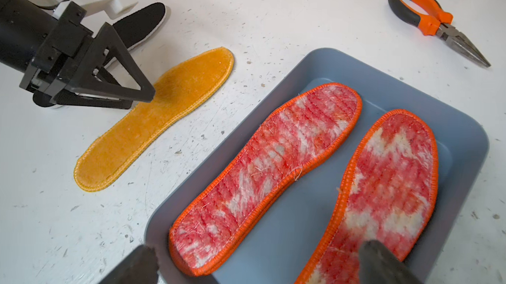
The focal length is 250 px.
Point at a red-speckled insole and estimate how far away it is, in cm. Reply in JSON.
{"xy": [307, 127], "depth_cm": 26.3}
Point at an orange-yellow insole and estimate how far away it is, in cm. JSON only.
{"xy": [187, 84], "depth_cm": 33.7}
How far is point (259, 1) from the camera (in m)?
0.425
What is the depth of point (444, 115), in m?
0.243
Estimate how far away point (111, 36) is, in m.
0.251
